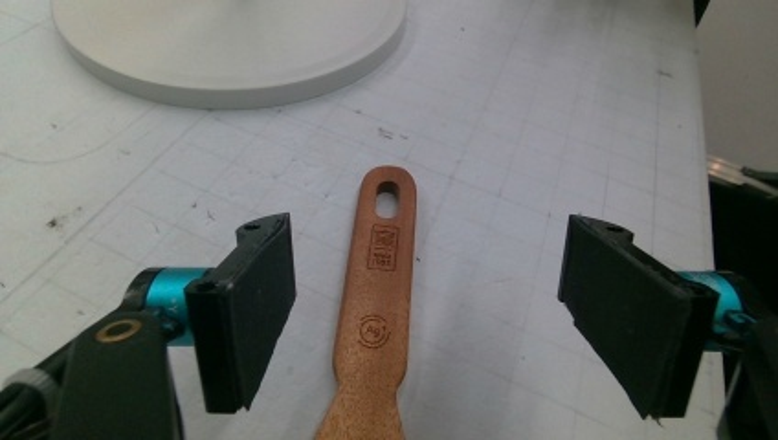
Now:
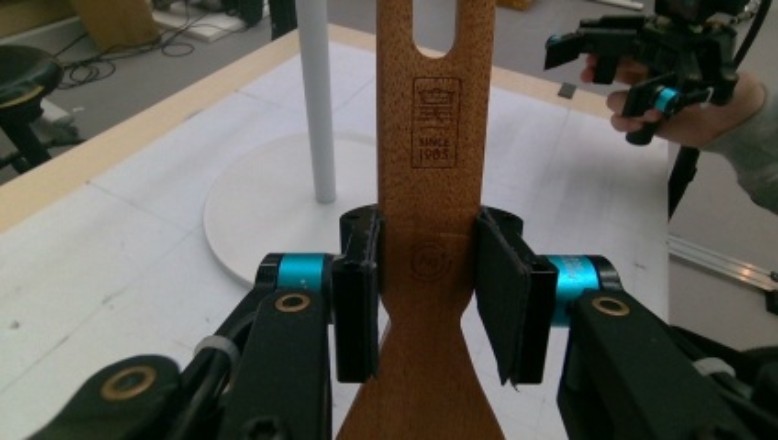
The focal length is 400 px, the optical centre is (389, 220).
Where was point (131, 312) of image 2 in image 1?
out of view
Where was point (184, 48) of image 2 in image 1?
out of view
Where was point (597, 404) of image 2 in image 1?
on the gripper
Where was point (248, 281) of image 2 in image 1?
[118, 72]
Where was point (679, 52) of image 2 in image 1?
out of view
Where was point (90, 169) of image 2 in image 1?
out of view
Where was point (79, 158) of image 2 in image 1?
out of view
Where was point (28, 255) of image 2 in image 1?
out of view
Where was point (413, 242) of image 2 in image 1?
moved
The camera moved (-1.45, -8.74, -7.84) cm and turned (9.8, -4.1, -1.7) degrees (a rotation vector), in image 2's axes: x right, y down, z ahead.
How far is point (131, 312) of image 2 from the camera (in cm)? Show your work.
In image 1: out of view, so can't triangulate
Estimated depth ~ 28.3 cm
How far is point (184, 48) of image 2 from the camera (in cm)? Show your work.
In image 1: out of view, so can't triangulate
Estimated depth ~ 199.3 cm
